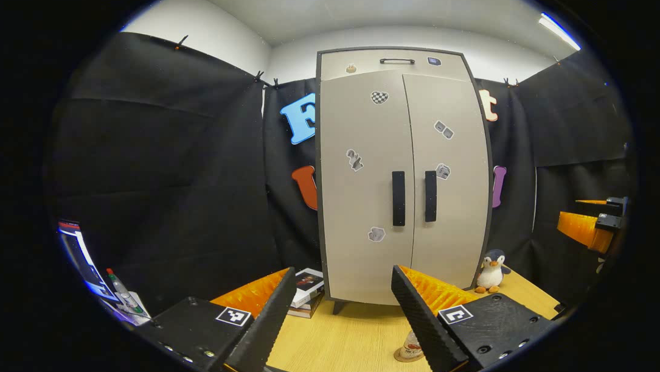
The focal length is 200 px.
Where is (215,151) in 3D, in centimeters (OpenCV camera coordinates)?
(-55.3, -18.4, 80.2)

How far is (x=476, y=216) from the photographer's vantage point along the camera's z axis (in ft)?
1.42

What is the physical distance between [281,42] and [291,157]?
4.913 feet

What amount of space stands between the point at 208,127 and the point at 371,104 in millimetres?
748

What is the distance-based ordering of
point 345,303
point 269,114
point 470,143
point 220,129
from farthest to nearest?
point 269,114 → point 220,129 → point 345,303 → point 470,143

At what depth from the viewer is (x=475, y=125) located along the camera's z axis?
40.9 cm

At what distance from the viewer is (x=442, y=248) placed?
1.499 ft

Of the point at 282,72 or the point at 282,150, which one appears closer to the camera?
the point at 282,150

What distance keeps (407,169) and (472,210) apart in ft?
0.78

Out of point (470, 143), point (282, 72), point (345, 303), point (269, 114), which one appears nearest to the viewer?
point (470, 143)

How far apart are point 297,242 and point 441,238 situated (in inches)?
34.75

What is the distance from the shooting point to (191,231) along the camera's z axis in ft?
2.22

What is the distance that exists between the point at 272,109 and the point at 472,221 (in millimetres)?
1225

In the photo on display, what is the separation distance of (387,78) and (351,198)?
39.5 cm

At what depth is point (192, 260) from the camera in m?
0.65

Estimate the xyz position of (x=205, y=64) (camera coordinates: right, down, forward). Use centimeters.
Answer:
(-62.7, -66.5, 61.8)

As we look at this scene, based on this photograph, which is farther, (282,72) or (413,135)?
(282,72)

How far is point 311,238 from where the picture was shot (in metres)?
1.13

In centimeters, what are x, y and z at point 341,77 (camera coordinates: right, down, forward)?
(2.9, -37.1, 50.0)

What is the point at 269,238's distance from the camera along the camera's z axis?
1096 millimetres

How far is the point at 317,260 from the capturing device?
3.709ft

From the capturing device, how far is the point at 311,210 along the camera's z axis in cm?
111.3

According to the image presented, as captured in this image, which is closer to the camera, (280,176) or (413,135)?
(413,135)
